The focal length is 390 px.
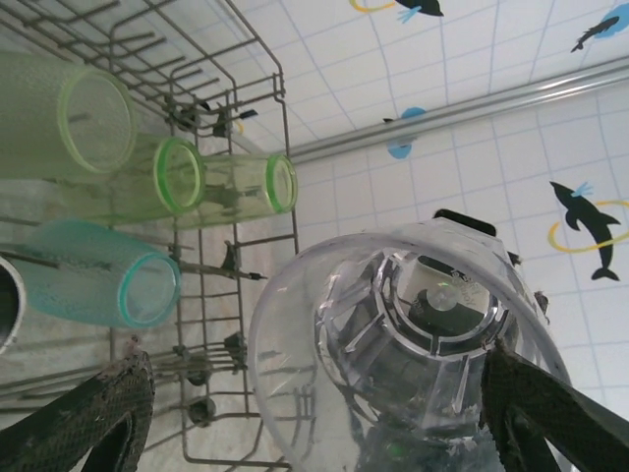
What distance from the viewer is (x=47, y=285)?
262mm

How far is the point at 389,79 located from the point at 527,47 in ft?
0.692

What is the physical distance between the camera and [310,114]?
708mm

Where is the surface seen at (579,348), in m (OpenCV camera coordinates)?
(0.437, 0.182, 0.626)

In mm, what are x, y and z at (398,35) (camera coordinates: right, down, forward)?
(118, -280, 532)

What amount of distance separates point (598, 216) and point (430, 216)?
27.2 centimetres

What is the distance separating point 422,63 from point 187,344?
0.533m

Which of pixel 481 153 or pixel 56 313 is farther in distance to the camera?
pixel 481 153

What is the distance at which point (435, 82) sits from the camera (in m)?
0.650

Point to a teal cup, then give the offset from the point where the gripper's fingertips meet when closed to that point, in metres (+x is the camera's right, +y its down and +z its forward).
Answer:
[99,285], offset (-0.141, -0.002, 0.155)

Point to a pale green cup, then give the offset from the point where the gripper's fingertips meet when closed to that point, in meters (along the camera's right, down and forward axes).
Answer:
(69, 118), offset (-0.130, -0.096, 0.105)

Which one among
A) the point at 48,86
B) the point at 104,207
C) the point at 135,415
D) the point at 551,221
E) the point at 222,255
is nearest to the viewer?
the point at 135,415

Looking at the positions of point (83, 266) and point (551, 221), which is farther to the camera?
point (551, 221)

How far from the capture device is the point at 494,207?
702 millimetres

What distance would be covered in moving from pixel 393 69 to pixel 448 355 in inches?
21.76

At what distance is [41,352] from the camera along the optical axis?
31.5 centimetres

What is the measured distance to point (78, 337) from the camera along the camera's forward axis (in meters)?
0.347

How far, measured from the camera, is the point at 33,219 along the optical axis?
32.5 centimetres

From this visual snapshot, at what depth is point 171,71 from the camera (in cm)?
49.2
